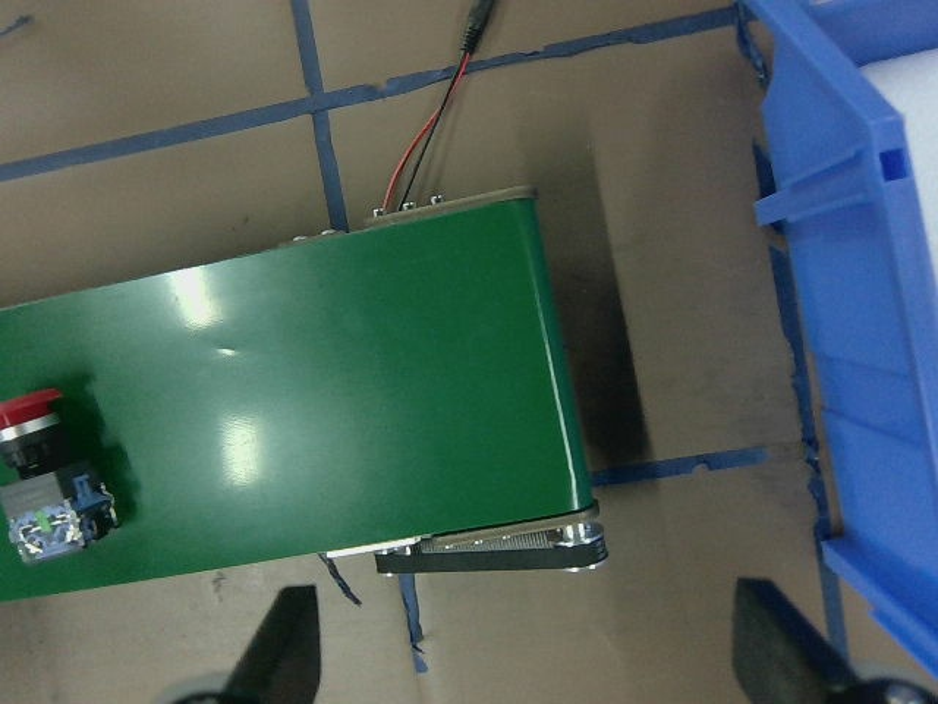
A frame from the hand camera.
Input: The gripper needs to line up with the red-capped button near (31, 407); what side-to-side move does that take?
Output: 0.227 metres left
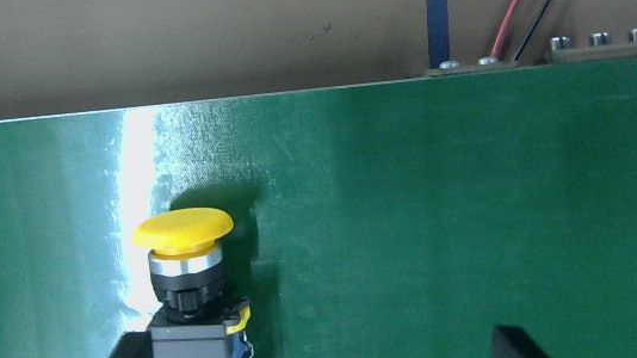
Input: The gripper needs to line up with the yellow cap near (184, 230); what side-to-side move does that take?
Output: 0.048 metres left
